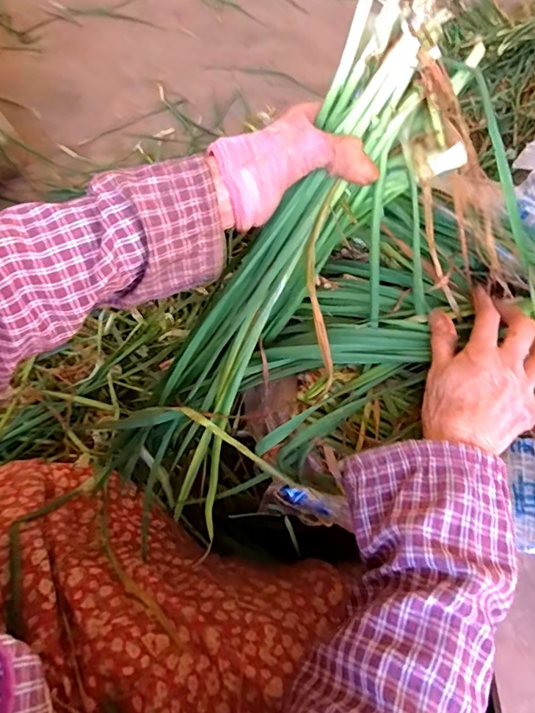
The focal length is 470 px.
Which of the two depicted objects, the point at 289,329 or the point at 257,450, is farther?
the point at 289,329

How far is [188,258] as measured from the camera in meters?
0.371

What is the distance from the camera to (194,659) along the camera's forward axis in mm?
353

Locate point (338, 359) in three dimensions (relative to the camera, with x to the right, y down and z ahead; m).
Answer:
(0.061, 0.002, 0.399)

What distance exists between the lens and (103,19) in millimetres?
1258

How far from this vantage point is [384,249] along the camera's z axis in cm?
45.0

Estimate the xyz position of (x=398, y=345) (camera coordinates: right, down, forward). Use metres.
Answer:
(0.112, -0.009, 0.396)

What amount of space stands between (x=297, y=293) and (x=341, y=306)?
0.177 feet

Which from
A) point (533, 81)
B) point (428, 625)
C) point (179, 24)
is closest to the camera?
point (428, 625)

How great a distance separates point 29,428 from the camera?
0.684 m

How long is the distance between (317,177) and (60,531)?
15.10 inches

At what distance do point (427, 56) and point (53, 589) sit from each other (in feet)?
1.592

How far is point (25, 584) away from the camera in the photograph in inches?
15.54

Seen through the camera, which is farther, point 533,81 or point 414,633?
point 533,81

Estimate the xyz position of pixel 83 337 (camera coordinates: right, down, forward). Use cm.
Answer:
(-29.1, -3.1, 76.2)

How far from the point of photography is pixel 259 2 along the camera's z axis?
124.9cm

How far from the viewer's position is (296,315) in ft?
1.410

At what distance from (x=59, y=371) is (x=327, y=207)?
0.545 metres

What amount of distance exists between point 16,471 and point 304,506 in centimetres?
35.4

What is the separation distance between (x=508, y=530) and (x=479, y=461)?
0.045 m

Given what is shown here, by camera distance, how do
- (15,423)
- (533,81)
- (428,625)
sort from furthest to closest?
(533,81)
(15,423)
(428,625)

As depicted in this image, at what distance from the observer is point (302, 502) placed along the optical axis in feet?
1.235

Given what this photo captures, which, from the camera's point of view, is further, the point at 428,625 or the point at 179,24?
the point at 179,24
